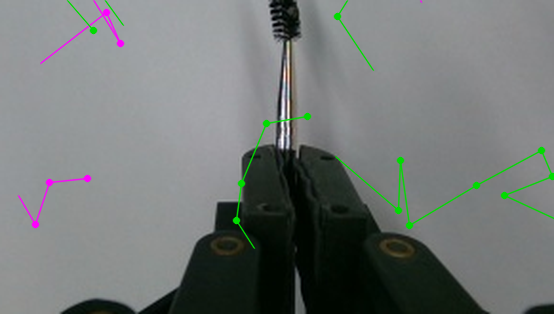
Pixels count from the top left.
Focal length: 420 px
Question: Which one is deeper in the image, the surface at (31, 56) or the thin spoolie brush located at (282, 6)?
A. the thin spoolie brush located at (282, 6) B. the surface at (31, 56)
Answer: B

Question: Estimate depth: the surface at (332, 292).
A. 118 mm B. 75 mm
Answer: B

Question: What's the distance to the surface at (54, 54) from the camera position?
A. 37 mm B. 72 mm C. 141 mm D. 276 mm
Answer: C

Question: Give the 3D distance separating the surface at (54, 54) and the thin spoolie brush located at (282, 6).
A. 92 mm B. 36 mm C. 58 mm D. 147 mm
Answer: A

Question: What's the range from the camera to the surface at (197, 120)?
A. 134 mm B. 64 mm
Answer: A

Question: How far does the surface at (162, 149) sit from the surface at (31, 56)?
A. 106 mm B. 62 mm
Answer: B

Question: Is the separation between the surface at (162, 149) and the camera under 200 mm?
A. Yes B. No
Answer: A

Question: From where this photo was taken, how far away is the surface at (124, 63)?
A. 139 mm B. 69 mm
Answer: A

